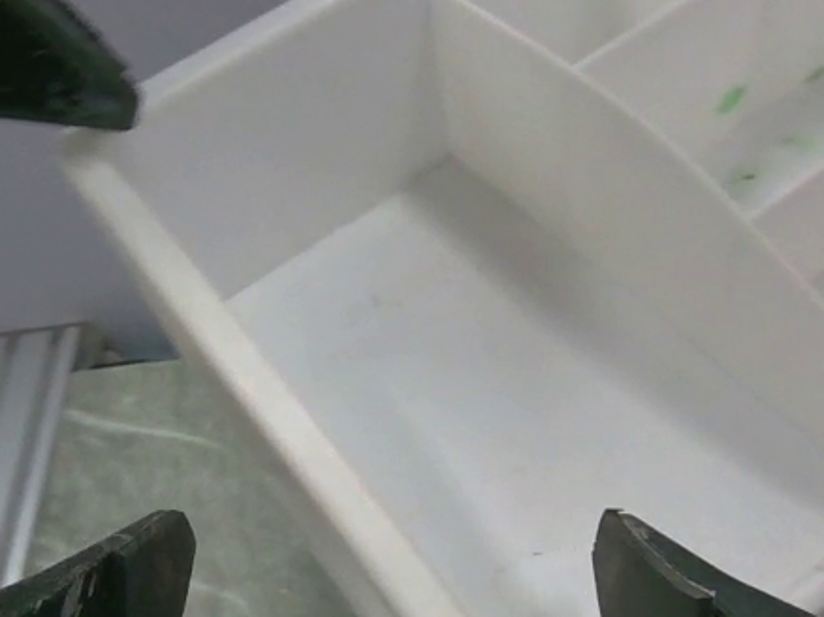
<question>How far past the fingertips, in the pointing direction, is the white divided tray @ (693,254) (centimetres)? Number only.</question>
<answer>6</answer>
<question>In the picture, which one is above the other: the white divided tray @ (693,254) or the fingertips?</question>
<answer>The white divided tray @ (693,254).</answer>
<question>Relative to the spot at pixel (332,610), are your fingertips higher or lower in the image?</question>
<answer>Higher.</answer>
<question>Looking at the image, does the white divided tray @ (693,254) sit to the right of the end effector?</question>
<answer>Yes.</answer>
